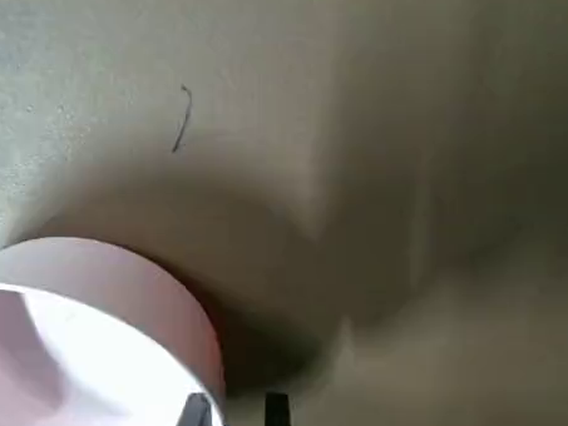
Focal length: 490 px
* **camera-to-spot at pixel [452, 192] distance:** 0.147 meters
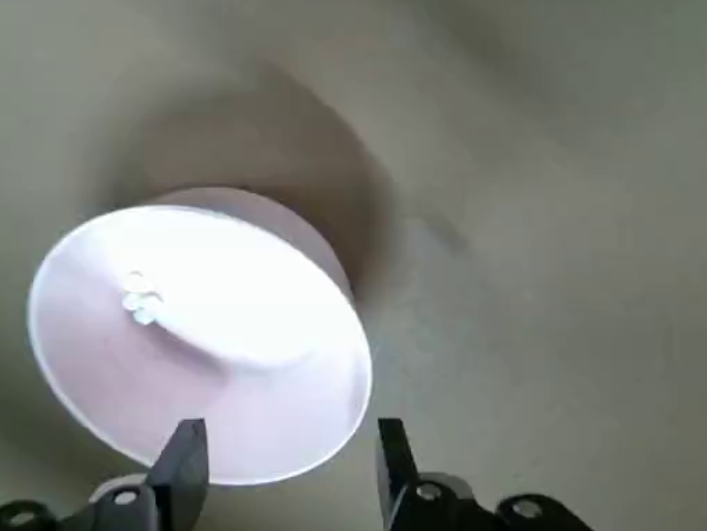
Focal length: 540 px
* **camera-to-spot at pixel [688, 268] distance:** 0.195 meters
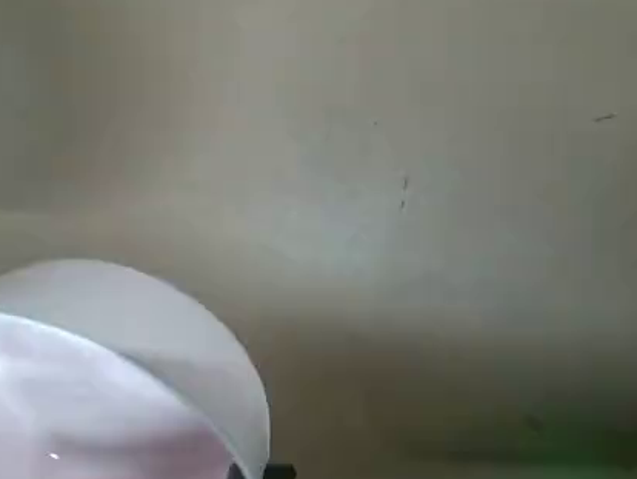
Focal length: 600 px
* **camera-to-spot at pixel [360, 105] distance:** 0.278 meters
